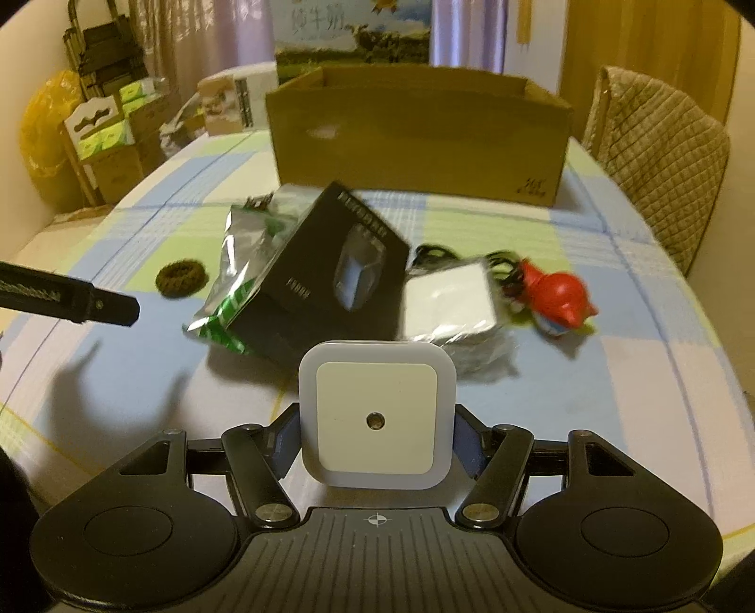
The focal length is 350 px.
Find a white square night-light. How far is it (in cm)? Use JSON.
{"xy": [376, 405], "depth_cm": 11.5}
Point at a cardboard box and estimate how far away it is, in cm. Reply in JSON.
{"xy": [397, 126], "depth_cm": 32.8}
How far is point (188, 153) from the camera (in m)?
0.550
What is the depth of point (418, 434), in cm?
11.3
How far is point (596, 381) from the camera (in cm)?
21.0
